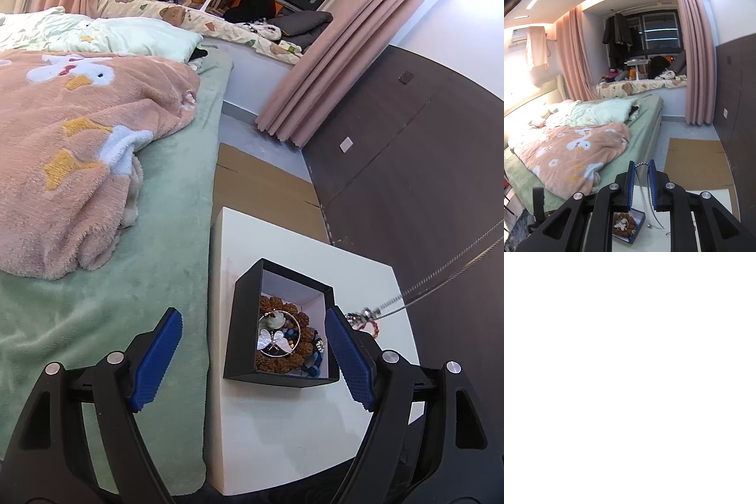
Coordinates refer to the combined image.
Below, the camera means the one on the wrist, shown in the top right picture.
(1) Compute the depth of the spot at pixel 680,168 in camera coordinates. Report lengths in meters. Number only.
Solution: 0.999
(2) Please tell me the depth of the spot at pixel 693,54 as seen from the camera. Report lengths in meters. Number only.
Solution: 1.131
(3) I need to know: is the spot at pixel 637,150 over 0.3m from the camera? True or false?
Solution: True
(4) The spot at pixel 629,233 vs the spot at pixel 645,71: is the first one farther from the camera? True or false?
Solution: False
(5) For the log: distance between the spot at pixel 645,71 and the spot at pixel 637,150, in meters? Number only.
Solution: 2.045
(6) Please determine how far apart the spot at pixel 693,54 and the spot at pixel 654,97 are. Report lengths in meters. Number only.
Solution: 0.792
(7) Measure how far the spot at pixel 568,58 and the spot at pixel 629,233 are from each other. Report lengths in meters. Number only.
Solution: 2.478
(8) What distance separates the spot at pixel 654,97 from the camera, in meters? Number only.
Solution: 1.560
